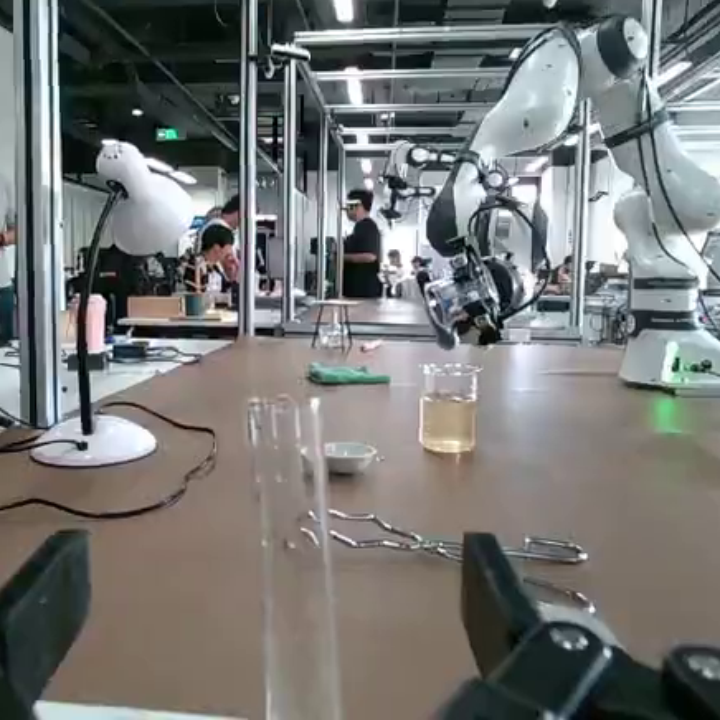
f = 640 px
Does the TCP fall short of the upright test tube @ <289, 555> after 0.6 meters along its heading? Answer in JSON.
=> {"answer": false}
